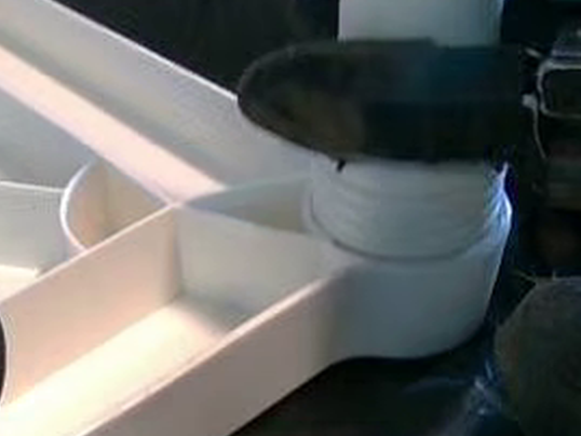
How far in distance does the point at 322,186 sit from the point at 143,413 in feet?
0.25

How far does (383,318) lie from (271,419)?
0.04 metres

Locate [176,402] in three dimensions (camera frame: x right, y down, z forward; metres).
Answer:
(-0.026, 0.043, 0.197)

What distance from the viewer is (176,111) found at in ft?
0.98

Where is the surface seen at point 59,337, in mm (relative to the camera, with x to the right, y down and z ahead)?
(-58, 31, 215)

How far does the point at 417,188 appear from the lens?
212 mm

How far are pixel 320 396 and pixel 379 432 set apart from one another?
1.8cm

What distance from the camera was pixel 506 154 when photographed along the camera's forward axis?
19.8cm

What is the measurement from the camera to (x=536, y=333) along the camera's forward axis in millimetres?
101

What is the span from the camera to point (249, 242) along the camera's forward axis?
239 millimetres

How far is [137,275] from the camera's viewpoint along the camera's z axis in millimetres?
231

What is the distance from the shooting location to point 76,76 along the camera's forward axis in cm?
33.8

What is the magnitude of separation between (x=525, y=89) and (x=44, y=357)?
12.9cm

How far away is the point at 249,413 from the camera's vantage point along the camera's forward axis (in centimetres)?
21.3

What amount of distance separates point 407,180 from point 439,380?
5.2 centimetres

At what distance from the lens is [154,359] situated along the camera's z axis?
0.737ft

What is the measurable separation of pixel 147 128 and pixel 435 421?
153mm

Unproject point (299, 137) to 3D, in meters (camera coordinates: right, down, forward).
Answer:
(0.002, -0.019, 0.212)
